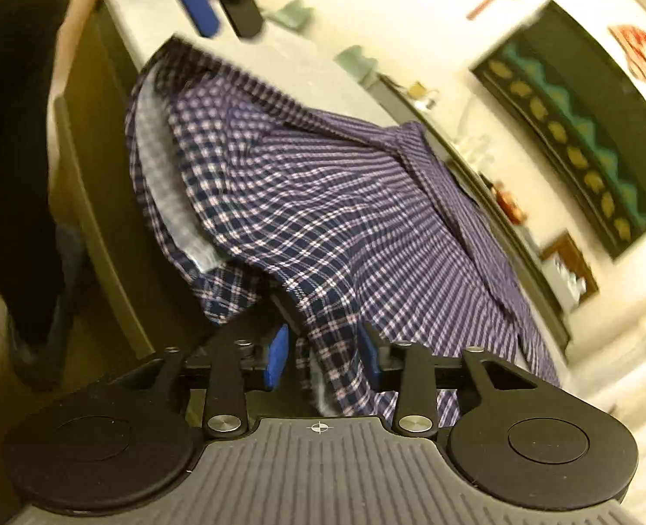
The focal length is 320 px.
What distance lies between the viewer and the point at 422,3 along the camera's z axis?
1613 mm

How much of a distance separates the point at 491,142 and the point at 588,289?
3.276 ft

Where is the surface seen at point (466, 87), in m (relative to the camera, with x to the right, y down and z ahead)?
(0.873, -1.070, 1.645)

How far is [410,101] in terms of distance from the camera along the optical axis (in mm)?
1607

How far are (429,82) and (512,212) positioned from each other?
1017 mm

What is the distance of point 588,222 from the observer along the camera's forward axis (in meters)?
1.366

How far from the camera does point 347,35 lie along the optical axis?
2.004 m

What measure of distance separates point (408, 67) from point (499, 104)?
0.665 meters

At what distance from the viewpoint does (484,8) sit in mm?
1388

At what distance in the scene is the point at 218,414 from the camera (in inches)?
2.38

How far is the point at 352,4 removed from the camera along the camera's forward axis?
190.2cm

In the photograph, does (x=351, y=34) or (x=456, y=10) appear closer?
(x=456, y=10)

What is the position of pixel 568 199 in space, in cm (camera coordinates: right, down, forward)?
(137.0, -35.2, 141.5)

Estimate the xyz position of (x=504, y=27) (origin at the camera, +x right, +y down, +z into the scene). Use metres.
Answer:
(1.113, -1.450, 1.371)

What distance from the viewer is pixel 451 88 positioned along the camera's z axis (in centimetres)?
170.0

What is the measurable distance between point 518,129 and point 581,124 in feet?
1.310

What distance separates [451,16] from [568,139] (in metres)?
1.081

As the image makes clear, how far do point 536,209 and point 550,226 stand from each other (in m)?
0.130

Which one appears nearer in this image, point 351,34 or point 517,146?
point 517,146

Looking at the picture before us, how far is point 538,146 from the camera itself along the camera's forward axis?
1.441m
